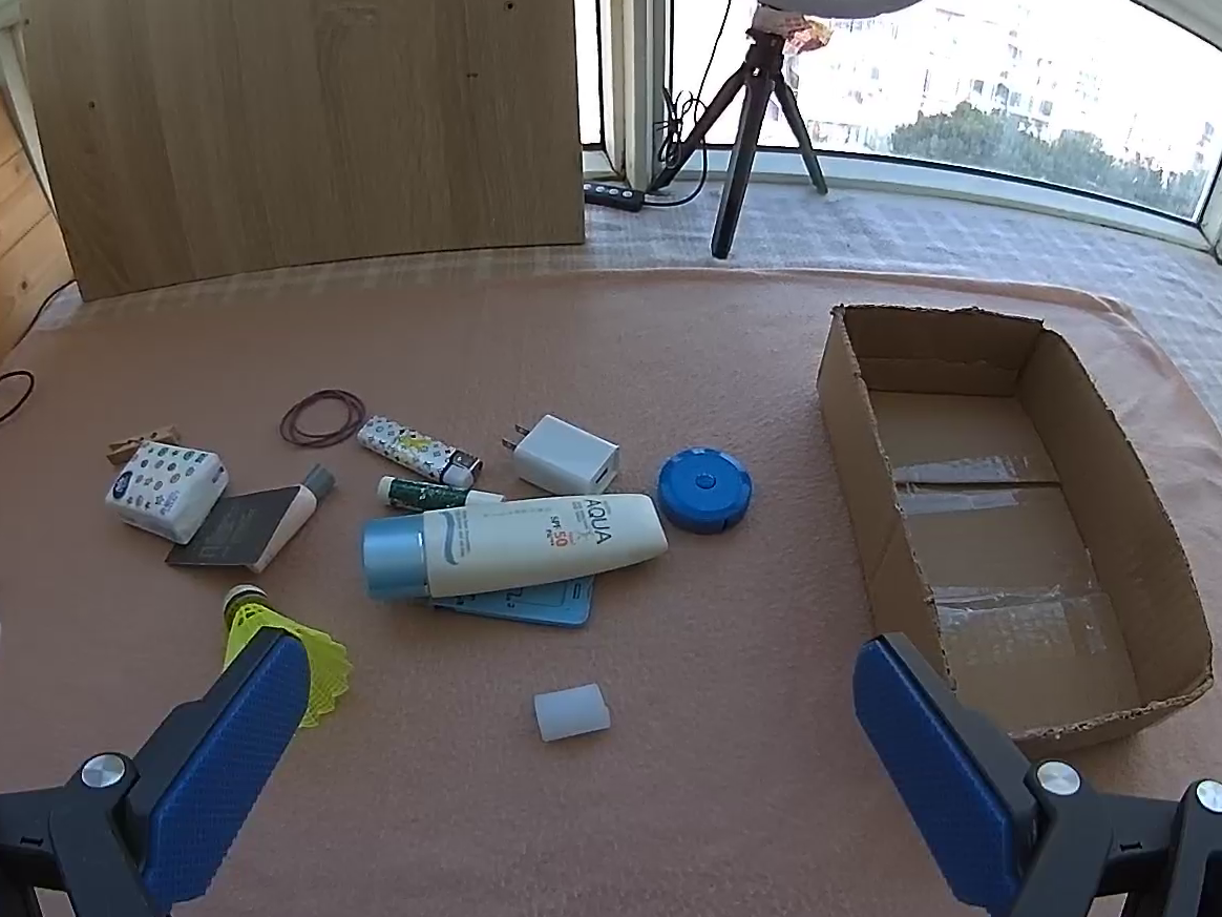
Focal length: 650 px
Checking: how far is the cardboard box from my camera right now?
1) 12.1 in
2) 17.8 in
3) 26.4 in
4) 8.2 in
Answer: 1
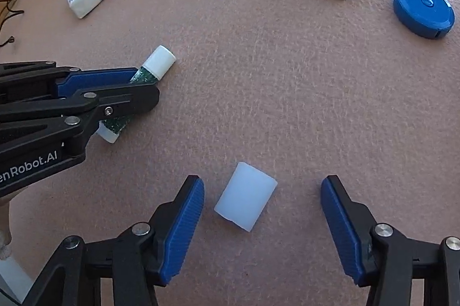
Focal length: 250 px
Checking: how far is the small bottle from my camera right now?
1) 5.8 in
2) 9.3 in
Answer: 1
